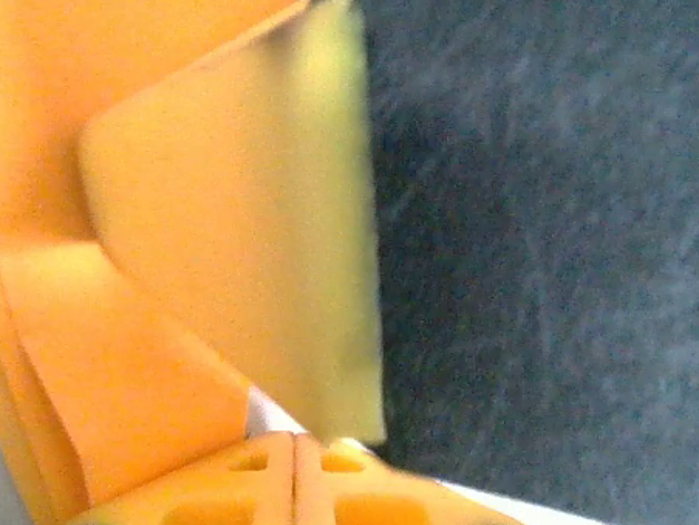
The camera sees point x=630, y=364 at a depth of 43mm.
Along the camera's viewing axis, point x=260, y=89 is 37mm out.
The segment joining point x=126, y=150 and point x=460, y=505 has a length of 53mm.
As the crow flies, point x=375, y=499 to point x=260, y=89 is 53mm.
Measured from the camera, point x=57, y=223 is 62mm away.
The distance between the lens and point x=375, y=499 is 73mm.
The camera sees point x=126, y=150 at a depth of 52mm.
